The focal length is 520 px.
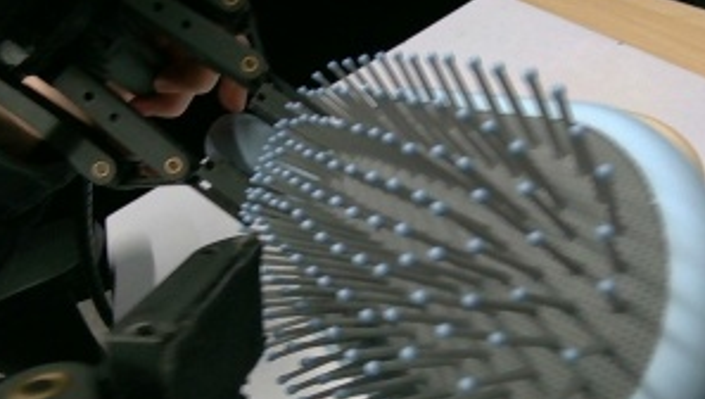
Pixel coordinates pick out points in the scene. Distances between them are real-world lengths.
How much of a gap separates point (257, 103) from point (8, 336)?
0.416m

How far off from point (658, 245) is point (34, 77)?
192 millimetres

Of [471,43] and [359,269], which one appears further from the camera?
[471,43]

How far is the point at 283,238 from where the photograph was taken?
0.395 feet

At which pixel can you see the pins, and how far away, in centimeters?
[416, 298], 9.5 centimeters

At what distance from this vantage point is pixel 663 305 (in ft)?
0.213

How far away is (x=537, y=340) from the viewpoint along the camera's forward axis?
8.2cm

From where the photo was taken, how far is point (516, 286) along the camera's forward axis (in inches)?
3.39

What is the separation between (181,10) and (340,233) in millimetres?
108

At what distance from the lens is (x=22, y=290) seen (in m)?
0.426

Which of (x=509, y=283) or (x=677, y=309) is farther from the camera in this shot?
(x=509, y=283)

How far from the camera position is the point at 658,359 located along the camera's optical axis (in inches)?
2.61

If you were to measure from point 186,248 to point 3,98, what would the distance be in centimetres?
32.0

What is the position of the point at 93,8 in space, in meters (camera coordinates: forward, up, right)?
(0.177, 0.061, -0.083)

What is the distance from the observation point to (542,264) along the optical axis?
8.2 cm

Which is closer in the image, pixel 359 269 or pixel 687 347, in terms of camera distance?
pixel 687 347

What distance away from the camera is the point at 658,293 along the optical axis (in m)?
0.068

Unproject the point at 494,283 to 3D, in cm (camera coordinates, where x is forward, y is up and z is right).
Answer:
(8.8, -1.5, 2.5)
